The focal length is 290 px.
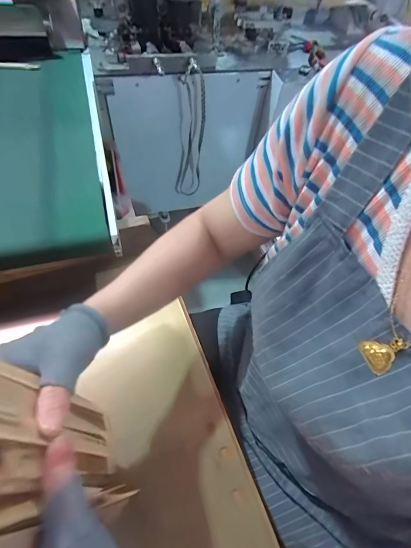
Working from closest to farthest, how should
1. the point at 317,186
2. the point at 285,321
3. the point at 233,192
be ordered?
the point at 317,186 → the point at 285,321 → the point at 233,192

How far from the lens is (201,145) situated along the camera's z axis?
91.6cm

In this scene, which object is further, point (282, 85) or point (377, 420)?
point (282, 85)

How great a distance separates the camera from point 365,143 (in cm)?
19.7

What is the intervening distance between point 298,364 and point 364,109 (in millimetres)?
206

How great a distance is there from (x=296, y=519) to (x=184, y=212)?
1020 mm

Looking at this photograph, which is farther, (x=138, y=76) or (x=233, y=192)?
(x=138, y=76)

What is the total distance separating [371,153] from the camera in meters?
0.194

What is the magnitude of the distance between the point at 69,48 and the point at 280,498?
1104mm

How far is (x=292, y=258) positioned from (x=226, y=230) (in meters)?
0.133

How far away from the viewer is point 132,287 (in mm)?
318

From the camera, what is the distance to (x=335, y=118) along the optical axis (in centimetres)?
20.7

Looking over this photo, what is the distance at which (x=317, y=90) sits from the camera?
8.49 inches

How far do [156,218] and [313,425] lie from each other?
1.005 m

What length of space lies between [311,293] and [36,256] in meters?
0.404

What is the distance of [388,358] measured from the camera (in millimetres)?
192

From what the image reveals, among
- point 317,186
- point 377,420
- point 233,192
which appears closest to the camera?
point 377,420

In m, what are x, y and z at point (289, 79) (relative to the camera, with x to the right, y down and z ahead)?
(0.241, -0.555, 0.815)

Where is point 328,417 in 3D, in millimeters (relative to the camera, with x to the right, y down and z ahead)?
(97, 113, 225)

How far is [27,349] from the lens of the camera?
23.1 cm

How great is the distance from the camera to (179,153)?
0.943m

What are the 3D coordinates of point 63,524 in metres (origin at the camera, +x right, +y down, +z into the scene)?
(-0.085, 0.150, 0.171)
